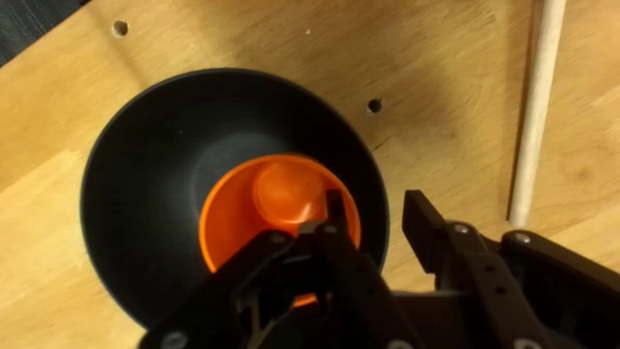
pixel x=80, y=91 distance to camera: 25.6 cm
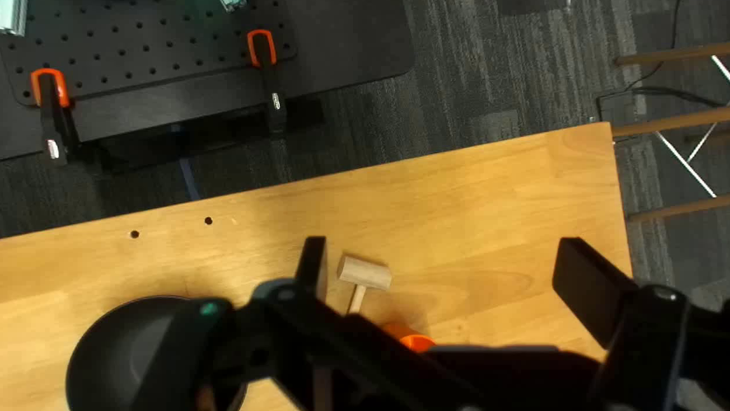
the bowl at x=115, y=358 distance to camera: 47.4 cm
